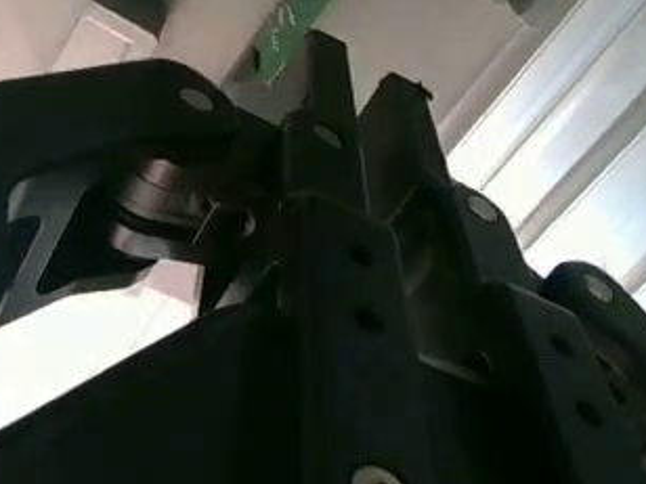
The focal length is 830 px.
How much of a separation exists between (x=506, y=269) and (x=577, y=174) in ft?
0.409

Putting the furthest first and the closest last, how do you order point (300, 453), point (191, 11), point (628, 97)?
point (628, 97)
point (191, 11)
point (300, 453)

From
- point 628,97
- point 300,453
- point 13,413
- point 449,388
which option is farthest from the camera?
point 13,413

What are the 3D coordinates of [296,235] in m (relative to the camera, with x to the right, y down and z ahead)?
(-0.003, -0.001, 0.096)

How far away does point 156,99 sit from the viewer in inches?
4.40

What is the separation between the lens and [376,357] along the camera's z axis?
0.082m

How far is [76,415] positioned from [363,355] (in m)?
0.027

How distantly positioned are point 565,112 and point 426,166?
0.097m

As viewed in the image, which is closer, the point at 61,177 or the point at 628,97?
the point at 61,177

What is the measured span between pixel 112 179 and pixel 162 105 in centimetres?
1.4

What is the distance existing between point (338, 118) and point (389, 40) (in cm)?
7.5

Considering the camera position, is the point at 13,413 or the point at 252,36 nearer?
the point at 252,36

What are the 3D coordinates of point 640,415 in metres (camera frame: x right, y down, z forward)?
(0.041, 0.022, 0.110)

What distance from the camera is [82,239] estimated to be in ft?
0.344

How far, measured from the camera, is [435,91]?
208 millimetres

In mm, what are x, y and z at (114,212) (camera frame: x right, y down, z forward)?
(-27, -4, 108)

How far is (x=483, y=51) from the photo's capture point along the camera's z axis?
0.665ft

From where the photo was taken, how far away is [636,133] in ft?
0.736

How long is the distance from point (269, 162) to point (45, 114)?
3.5 centimetres

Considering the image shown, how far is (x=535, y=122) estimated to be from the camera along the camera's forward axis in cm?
22.1

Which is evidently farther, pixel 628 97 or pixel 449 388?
pixel 628 97

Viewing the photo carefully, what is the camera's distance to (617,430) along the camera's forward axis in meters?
0.088

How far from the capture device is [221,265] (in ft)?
0.379
